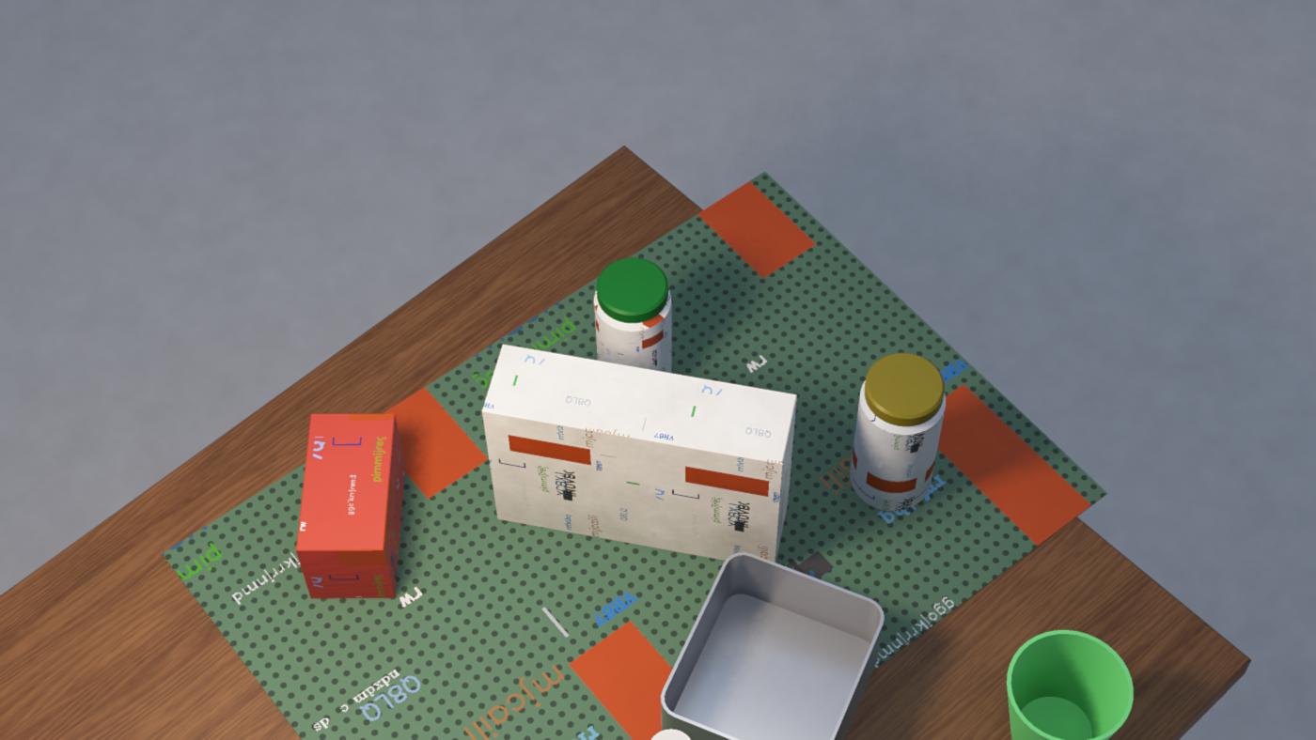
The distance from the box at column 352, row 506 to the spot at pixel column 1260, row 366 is 1.5 m.
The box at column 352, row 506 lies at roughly 1.6 m from the camera.
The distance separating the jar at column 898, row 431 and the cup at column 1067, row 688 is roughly 0.2 m.
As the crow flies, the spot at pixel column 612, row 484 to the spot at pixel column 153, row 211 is 1.5 m.
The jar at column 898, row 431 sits 1.6 m from the camera.
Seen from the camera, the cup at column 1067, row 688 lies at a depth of 1.6 m.
